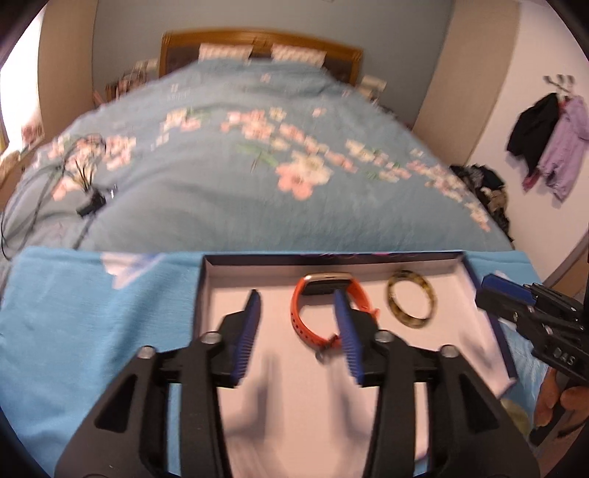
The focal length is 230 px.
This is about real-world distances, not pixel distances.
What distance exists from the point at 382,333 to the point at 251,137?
18.57 inches

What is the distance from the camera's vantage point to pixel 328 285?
7.04 inches

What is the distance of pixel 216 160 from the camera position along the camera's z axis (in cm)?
36.8

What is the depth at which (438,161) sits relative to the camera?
81.8 cm

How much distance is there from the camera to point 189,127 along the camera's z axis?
45.8 centimetres

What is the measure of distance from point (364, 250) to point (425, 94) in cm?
249.5

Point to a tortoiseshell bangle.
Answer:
(411, 303)

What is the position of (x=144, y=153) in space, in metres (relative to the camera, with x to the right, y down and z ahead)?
(-0.338, -0.185, 0.396)

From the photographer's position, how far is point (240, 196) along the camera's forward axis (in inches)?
13.39

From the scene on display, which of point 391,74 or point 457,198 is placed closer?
point 457,198

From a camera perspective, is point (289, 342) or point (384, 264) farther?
point (384, 264)

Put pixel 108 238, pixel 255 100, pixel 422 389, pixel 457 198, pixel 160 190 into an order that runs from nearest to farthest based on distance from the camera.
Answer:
pixel 422 389 → pixel 108 238 → pixel 160 190 → pixel 457 198 → pixel 255 100

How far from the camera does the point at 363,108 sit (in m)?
1.116

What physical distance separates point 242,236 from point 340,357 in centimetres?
21.4

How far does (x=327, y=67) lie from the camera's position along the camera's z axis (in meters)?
1.535

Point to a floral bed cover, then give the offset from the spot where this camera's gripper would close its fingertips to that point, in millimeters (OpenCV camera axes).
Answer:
(257, 184), offset (-64, -121, 229)

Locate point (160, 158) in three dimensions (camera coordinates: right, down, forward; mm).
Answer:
(-265, -152, 363)

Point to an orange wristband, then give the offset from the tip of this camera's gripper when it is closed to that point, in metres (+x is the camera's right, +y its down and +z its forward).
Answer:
(315, 316), offset (0.015, 0.029, 0.043)

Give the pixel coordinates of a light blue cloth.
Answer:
(92,316)

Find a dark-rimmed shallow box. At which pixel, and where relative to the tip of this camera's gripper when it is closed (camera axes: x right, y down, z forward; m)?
(221,283), offset (-0.062, 0.003, 0.045)

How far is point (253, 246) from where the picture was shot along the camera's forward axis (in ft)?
1.009

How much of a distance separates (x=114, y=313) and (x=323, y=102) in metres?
1.212
